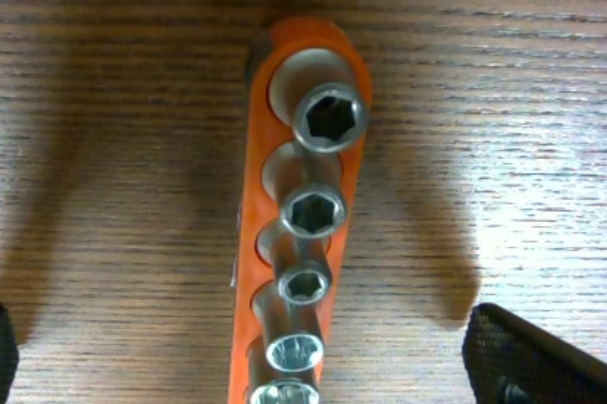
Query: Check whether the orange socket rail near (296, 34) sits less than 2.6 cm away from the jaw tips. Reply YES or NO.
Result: NO
